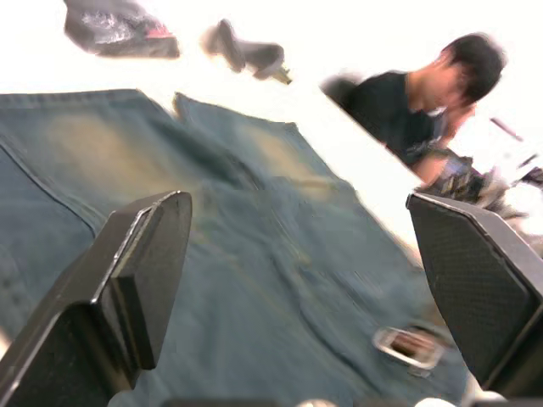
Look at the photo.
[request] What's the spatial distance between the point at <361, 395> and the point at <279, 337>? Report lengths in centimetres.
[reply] ~8.2 cm
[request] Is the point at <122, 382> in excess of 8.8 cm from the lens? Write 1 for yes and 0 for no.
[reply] 0
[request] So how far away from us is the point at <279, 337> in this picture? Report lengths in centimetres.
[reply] ~26.9 cm
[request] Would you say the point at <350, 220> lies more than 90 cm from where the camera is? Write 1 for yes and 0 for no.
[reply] 0
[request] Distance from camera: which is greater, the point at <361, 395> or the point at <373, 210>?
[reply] the point at <373, 210>
